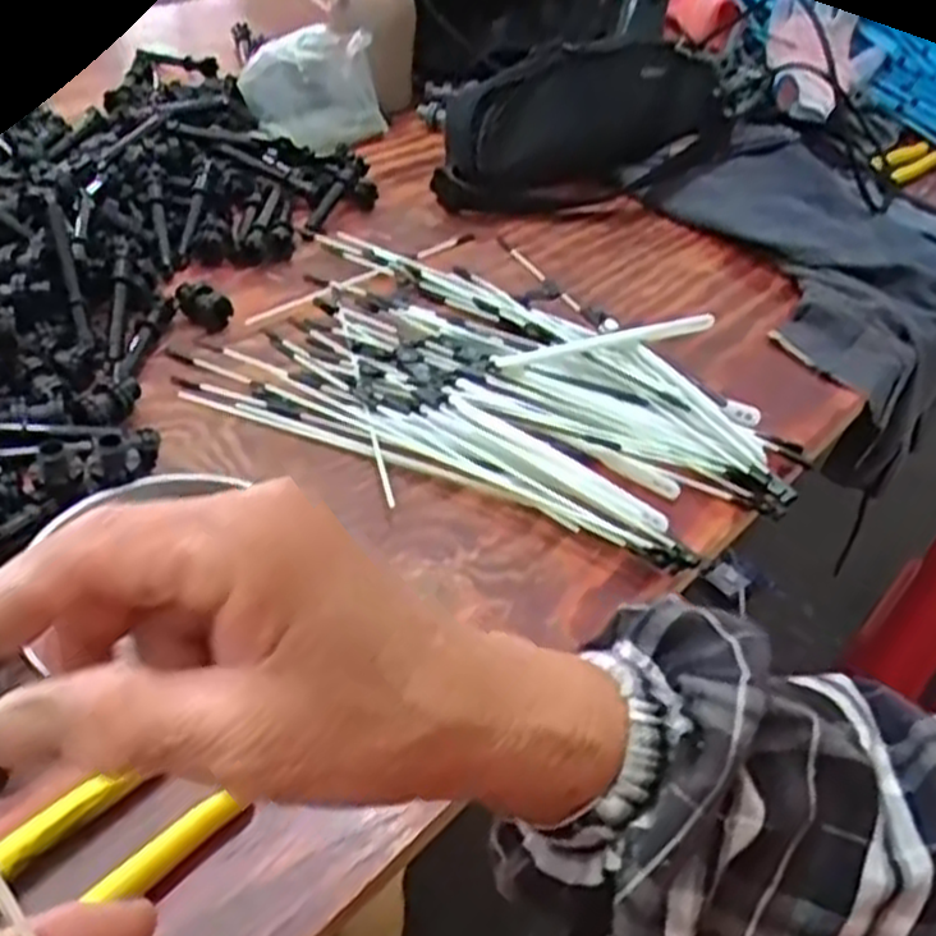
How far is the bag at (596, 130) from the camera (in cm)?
81.4
